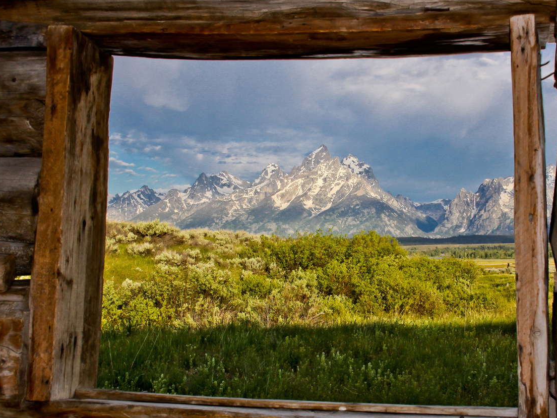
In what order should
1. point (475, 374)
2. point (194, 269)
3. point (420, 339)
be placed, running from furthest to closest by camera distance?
point (194, 269), point (420, 339), point (475, 374)

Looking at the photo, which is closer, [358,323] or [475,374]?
[475,374]

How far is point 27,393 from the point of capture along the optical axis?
2.55m

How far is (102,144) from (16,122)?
1.59ft

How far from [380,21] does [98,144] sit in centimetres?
200

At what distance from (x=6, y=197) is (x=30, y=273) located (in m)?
0.48

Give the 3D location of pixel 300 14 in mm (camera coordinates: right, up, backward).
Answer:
(137, 1123, -2478)

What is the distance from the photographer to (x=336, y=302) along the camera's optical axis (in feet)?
26.9

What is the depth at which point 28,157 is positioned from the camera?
2.85m

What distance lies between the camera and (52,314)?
255cm

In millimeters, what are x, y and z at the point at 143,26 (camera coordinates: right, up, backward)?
(-795, 1095, -2677)

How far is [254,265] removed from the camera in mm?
10694

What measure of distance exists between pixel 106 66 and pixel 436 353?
3.86m

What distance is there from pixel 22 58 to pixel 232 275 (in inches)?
268

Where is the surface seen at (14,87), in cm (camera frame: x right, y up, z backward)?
(-160, 74, -281)

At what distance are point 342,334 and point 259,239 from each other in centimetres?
855

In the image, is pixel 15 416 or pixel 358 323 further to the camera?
pixel 358 323

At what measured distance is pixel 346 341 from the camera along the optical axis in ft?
15.1

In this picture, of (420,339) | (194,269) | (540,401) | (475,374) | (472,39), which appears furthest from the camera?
(194,269)

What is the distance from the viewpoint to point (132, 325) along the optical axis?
5.84 meters

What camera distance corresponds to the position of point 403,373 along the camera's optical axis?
3.57 meters

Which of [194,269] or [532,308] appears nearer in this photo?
[532,308]

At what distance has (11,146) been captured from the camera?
9.39 feet
